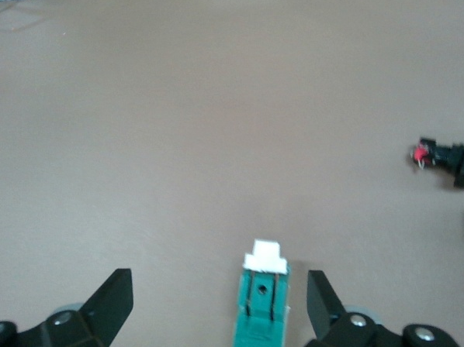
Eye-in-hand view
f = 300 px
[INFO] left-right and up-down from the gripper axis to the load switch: 30 mm right; 68 mm down.
